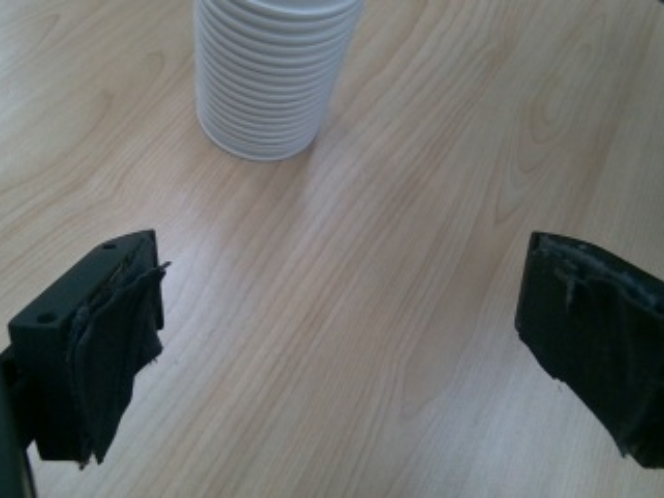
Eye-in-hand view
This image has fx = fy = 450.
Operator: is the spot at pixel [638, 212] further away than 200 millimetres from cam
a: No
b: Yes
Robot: b
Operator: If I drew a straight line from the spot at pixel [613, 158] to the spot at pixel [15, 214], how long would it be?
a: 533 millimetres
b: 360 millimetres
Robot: b
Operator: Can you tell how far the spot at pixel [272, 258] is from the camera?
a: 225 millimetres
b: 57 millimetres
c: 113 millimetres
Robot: a
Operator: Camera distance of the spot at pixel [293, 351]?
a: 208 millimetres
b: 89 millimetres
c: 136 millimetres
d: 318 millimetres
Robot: a
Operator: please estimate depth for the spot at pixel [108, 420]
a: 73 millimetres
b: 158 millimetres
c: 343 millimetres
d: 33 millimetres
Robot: a
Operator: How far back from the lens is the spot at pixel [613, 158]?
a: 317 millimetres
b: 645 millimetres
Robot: a
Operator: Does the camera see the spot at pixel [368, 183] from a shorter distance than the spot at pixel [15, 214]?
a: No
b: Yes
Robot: a
